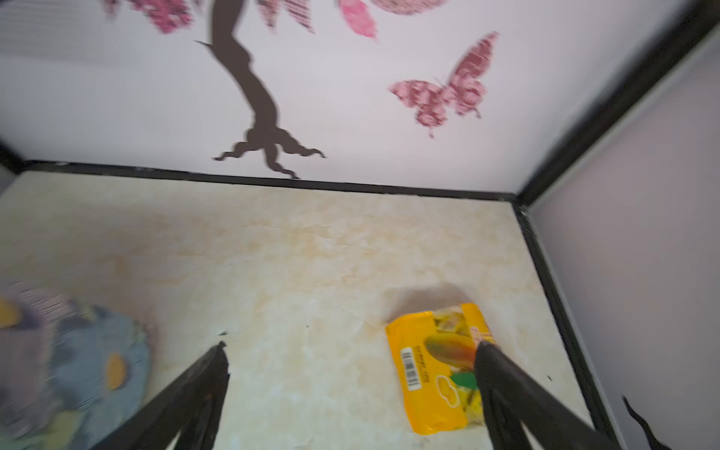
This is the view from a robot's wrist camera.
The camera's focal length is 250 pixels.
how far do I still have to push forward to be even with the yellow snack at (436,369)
15.4 cm ahead.
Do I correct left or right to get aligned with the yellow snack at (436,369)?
The answer is right.
